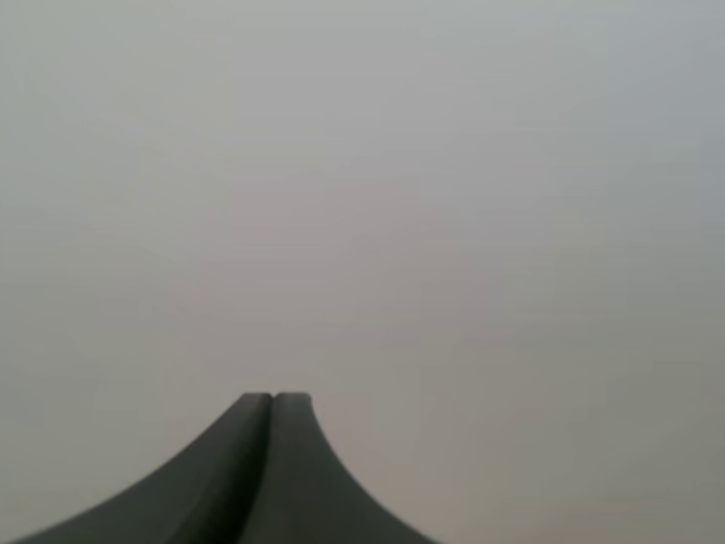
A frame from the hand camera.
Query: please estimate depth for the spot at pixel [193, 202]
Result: 383mm
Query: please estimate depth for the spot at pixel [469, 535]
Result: 485mm
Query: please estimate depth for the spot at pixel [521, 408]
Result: 444mm
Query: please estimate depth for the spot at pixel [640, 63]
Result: 362mm
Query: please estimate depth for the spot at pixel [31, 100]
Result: 357mm
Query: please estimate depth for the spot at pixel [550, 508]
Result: 477mm
